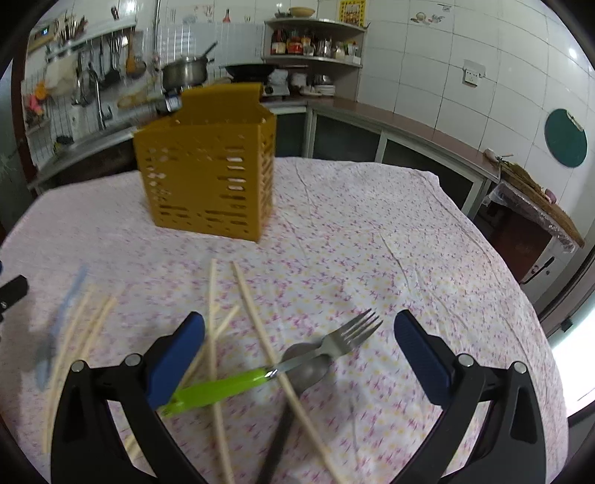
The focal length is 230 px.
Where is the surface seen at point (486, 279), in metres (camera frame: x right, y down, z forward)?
(0.256, 0.047, 0.230)

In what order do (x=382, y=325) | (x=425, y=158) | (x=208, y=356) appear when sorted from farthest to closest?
(x=425, y=158) → (x=382, y=325) → (x=208, y=356)

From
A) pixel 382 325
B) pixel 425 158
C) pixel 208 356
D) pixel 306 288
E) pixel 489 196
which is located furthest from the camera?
pixel 425 158

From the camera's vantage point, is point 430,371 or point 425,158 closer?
point 430,371

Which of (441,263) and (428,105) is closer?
(441,263)

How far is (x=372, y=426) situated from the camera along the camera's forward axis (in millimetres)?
121

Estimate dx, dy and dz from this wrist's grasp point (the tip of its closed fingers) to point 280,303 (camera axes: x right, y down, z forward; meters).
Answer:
(-0.016, 0.016, 0.070)

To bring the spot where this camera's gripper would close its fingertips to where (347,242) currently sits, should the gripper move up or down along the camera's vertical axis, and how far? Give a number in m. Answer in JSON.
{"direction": "up", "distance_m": 0.038}

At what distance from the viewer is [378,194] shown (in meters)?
0.36

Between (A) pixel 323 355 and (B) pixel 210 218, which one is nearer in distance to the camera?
(A) pixel 323 355

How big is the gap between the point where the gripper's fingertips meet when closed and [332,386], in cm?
7.5

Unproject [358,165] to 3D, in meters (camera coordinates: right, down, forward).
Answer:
(0.123, -0.163, 0.440)

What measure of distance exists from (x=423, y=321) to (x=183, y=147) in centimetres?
28.7

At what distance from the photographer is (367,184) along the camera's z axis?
37.9 centimetres

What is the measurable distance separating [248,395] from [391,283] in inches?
6.75

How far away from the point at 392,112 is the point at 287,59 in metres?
0.90

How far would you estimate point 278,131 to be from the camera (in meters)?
1.19

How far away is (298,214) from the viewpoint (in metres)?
0.30

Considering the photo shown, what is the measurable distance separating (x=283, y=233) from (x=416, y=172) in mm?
379

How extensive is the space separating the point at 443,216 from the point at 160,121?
44.9cm

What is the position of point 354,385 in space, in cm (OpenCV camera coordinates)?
(4.3, 10.7, 14.7)

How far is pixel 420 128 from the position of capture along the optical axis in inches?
39.13

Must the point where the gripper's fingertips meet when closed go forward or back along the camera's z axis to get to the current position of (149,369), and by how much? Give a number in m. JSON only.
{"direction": "back", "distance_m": 0.070}

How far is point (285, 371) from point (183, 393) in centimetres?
7.7

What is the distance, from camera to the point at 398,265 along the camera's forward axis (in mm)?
239

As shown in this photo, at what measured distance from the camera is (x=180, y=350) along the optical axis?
0.255 feet

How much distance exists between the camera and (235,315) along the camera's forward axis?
0.614ft
